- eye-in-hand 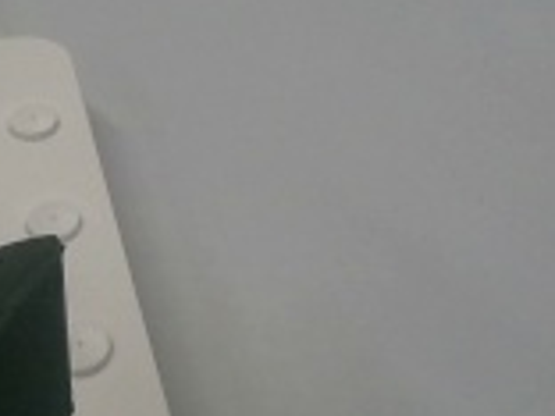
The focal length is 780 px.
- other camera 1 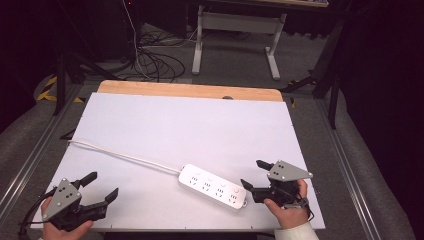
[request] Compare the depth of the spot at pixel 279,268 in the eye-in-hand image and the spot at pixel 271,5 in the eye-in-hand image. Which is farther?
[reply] The spot at pixel 271,5 in the eye-in-hand image
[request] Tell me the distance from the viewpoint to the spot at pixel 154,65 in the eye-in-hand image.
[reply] Approximately 31.5 cm
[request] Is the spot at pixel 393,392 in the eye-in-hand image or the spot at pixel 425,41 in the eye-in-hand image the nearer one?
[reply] The spot at pixel 393,392 in the eye-in-hand image
